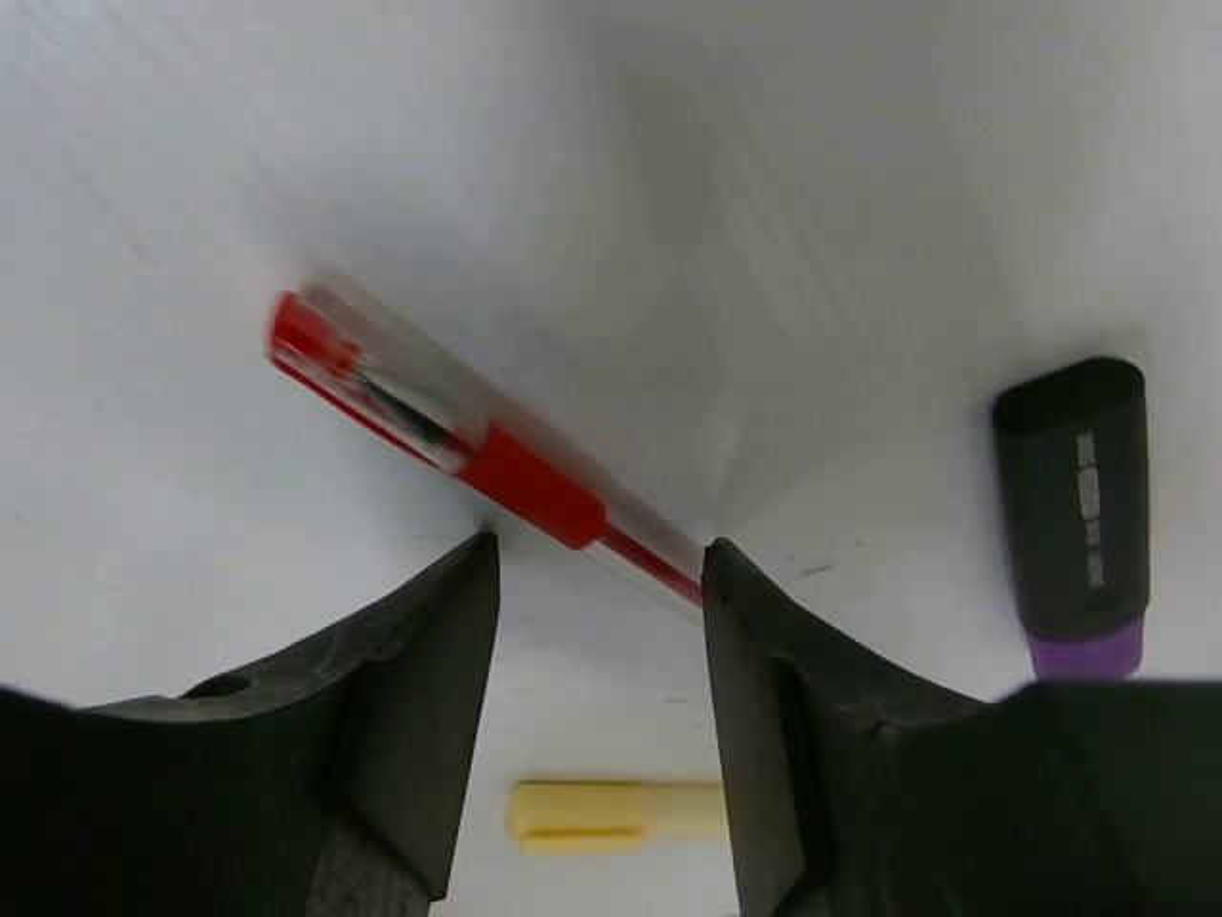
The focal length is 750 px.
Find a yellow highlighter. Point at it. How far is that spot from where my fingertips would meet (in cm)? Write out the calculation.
Where the fingertips would meet: pixel (598, 549), depth ≈ 14.9 cm
Yellow highlighter: pixel (558, 820), depth ≈ 23.8 cm
Forward = object depth - fingertip depth = 23.8 - 14.9 = 8.9 cm
Right of the fingertips ≈ -1.6 cm
Down from the fingertips ≈ 9.8 cm
Distance = √(forward² + right² + down²) = √(8.9² + (-1.6)² + 9.8²) = 13.3 cm
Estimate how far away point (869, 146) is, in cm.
9.5
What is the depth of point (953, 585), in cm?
17.8
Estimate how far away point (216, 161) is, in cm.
8.9
